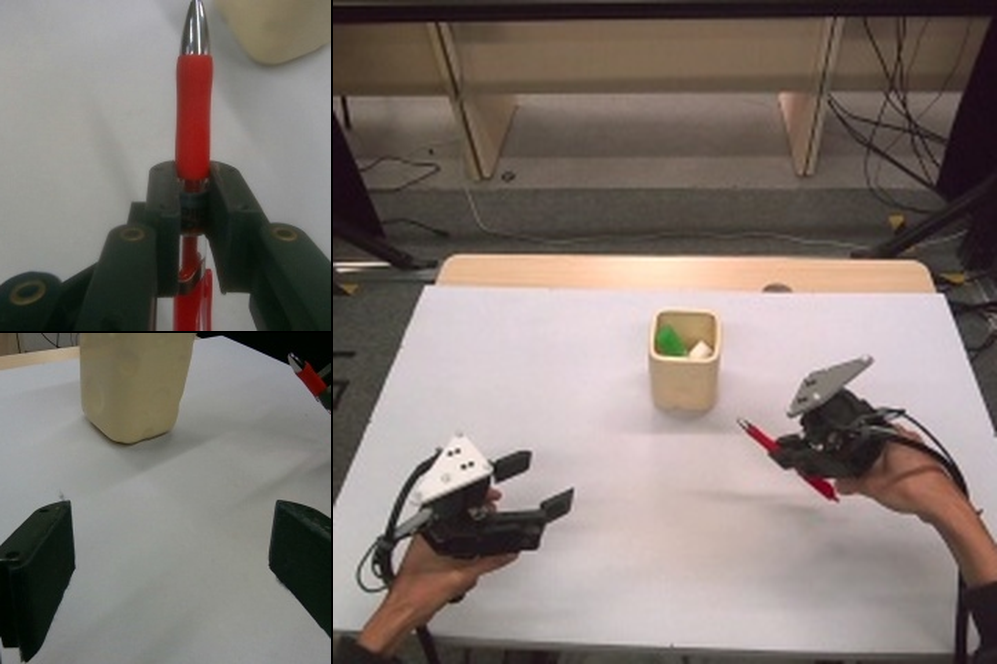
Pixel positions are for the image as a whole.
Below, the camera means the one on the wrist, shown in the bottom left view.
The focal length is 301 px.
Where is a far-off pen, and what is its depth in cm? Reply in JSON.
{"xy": [320, 391], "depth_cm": 25.9}
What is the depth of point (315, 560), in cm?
8.1
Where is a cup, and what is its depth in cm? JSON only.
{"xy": [137, 384], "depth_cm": 25.0}
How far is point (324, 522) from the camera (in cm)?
8.4
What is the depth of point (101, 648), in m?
0.165
